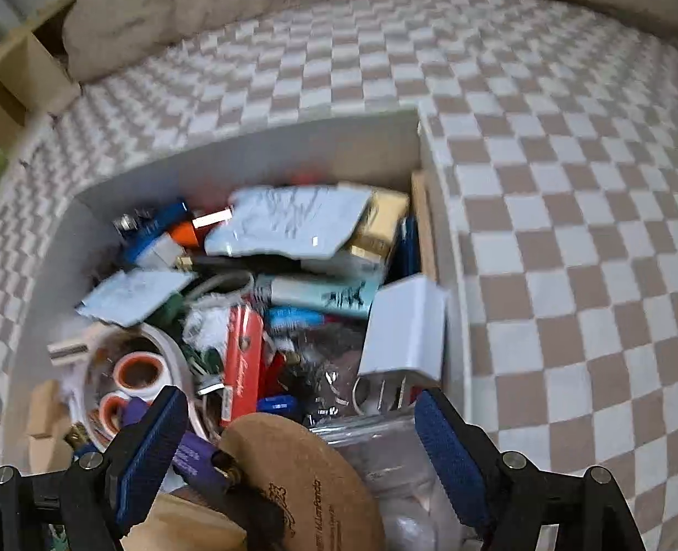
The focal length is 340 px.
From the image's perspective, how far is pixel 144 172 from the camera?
0.233 m

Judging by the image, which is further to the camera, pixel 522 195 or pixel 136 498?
pixel 522 195

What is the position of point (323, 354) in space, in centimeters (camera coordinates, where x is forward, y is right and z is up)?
(17.2, -0.8, -4.0)

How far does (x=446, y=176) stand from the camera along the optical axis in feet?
0.966

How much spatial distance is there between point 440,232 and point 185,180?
195 mm

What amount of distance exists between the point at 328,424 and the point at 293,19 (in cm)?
69.7

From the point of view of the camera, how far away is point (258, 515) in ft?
0.390

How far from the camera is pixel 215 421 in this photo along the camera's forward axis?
0.161 m

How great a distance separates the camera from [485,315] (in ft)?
0.763

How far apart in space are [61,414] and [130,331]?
3.52 inches

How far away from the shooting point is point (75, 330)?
22.5cm

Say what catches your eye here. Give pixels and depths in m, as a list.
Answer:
- white box [344,147]: 0.217 m

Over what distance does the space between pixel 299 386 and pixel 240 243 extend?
93 mm

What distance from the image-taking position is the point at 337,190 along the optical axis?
0.705 ft

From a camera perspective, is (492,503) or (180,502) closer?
(492,503)

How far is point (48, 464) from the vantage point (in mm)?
139

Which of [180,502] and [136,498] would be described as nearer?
[136,498]

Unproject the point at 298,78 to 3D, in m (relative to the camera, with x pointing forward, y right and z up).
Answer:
(0.408, -0.049, 0.270)
